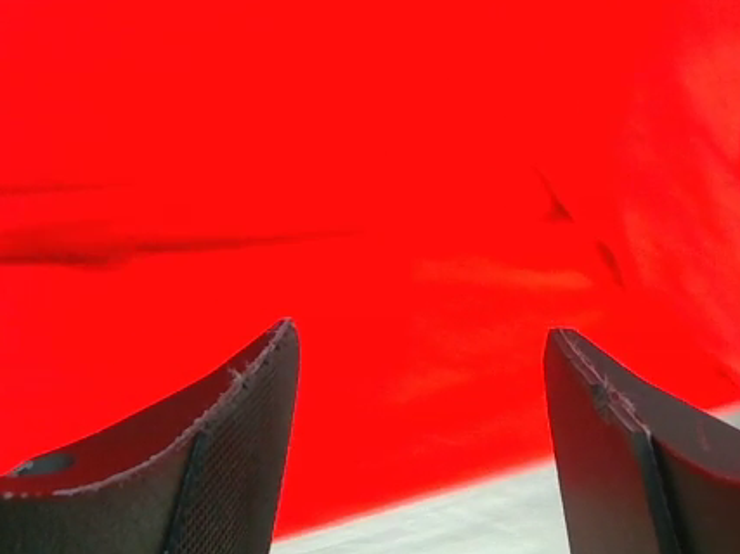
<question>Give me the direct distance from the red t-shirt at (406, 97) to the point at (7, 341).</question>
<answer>approx. 0.143 meters</answer>
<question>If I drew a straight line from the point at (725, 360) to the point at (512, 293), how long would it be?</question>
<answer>approx. 0.110 meters</answer>
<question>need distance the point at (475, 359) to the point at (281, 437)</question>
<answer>approx. 0.138 meters</answer>
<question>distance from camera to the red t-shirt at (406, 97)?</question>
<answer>approx. 0.228 meters</answer>
